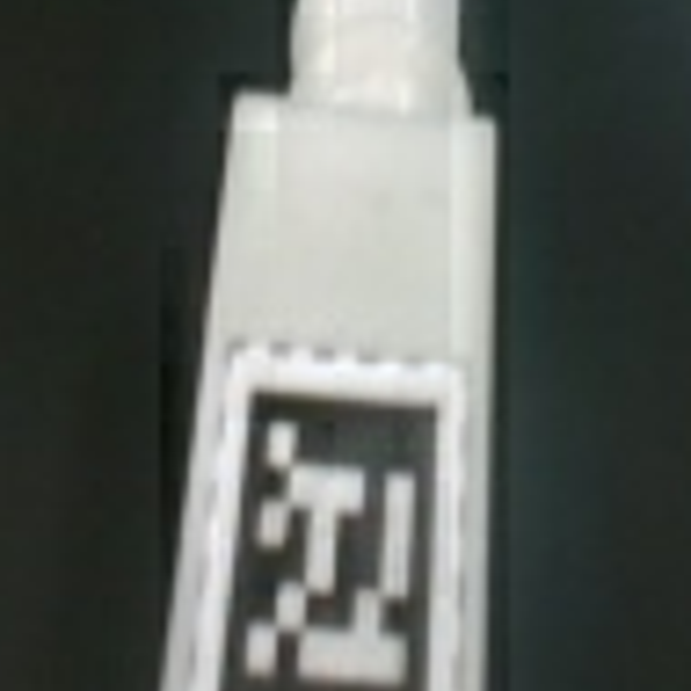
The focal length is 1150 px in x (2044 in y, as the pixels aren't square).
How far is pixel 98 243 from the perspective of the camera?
0.543 feet

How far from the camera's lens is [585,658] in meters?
0.14

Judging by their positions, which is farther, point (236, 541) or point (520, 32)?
point (520, 32)

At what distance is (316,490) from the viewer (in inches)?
4.62

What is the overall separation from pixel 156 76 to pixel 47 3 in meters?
0.02

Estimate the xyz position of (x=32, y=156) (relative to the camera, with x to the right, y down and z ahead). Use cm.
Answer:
(-4.5, -1.5, 17.1)

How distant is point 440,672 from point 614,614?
42 millimetres

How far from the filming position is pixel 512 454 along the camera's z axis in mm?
151

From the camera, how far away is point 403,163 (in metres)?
0.13

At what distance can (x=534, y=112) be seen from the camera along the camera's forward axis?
0.553ft

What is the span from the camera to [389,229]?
12.7cm

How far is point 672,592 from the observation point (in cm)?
14.4

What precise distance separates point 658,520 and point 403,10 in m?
0.05

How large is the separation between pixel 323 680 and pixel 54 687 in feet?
0.16

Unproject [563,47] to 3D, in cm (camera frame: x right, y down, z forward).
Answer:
(3.3, -2.6, 17.2)

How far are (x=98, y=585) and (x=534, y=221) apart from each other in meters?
0.07

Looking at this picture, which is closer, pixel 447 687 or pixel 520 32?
pixel 447 687

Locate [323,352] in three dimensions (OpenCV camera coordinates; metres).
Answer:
(-0.002, 0.000, 0.122)

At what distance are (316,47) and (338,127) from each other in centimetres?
1.6

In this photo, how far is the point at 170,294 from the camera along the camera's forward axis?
0.16 metres
